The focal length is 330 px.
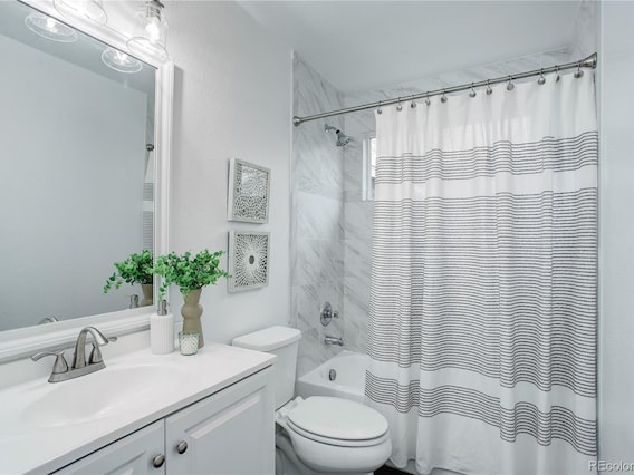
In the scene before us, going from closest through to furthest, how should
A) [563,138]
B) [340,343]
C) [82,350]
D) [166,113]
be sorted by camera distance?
[82,350] < [166,113] < [563,138] < [340,343]

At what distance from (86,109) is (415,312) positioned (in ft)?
5.90

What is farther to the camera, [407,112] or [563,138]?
[407,112]

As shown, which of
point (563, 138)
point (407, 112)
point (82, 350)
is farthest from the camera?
point (407, 112)

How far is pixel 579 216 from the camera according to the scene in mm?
1550

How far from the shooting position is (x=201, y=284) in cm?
126

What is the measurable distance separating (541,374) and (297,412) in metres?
1.17

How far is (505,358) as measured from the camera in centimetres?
164

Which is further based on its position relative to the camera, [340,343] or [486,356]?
[340,343]

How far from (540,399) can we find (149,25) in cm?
229

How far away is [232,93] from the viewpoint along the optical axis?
67.8 inches

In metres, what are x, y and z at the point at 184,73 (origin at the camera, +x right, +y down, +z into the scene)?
(-0.59, -0.73, 1.46)

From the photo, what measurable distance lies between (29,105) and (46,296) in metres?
0.59

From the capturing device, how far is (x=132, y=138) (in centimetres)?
127

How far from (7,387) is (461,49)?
283 cm

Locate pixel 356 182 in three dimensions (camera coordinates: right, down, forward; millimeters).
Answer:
(339, -480, 2911)

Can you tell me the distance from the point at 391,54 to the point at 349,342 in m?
2.24

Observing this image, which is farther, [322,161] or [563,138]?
[322,161]

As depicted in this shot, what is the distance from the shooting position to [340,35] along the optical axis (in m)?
2.06

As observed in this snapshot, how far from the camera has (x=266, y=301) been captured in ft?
6.38

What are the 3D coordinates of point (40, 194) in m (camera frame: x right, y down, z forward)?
(-0.87, -0.13, 1.01)

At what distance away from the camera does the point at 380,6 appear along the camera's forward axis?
5.91ft

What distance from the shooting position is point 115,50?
121 cm
